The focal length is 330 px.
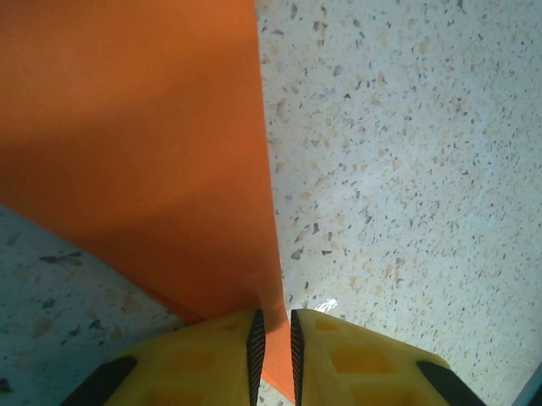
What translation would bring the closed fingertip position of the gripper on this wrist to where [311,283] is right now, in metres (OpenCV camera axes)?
(0.011, -0.008, 0.011)

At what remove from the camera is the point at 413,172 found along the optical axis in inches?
4.90

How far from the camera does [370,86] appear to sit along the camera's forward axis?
10.3cm

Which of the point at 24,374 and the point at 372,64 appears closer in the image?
the point at 24,374

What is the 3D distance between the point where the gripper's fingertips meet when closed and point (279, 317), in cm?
0.6

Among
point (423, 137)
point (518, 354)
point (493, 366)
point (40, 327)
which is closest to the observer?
point (40, 327)

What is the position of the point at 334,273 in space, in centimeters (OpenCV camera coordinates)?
(2.1, 2.4, 11.0)

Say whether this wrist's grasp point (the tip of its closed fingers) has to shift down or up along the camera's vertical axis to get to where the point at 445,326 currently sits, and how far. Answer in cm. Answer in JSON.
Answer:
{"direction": "down", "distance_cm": 2.9}

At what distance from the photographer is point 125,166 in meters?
0.07

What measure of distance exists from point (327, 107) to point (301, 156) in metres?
0.02

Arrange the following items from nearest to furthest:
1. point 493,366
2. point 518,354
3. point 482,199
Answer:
point 482,199
point 493,366
point 518,354

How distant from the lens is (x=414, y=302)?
143mm

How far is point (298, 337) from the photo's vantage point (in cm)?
7.8

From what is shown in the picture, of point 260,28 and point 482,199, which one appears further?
point 482,199

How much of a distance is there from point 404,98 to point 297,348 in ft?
0.29

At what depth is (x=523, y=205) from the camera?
195 millimetres

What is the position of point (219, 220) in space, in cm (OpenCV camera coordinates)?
(-1.3, 0.4, 8.1)

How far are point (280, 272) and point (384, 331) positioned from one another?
0.07 meters

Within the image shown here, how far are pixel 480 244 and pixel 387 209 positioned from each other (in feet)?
0.28

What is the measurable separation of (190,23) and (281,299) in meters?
0.07

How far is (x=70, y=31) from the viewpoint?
0.189 feet

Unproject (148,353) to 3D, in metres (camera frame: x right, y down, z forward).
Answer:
(-0.024, 0.030, 0.065)

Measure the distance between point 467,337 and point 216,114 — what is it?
0.630ft

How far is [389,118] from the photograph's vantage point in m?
0.11

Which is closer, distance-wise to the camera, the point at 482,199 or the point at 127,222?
the point at 127,222

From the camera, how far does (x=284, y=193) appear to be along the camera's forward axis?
9.1 centimetres

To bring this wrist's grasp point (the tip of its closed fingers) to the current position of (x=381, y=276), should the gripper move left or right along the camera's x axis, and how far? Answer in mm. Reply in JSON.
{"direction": "right", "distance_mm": 41}
